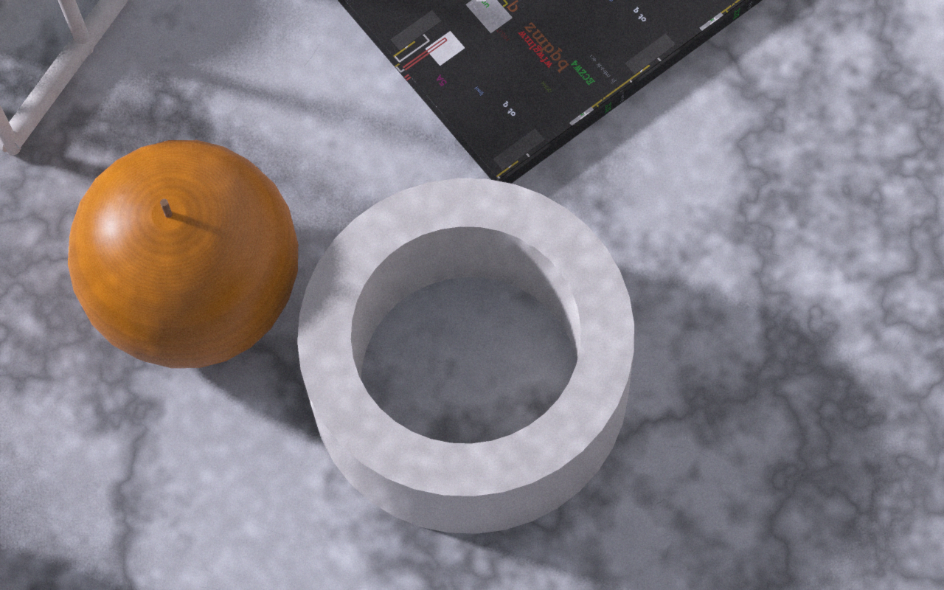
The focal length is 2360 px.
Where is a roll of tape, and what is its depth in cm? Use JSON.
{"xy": [433, 252], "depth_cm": 81.0}
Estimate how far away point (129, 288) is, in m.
0.771
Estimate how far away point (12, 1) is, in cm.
88.0
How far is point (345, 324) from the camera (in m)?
0.782
